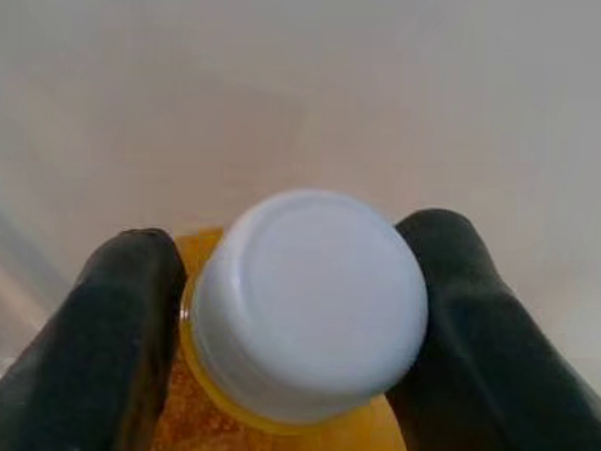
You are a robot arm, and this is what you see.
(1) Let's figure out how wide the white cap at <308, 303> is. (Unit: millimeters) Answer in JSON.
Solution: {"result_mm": 30}
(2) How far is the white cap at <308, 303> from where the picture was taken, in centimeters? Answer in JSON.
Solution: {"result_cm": 7.3}
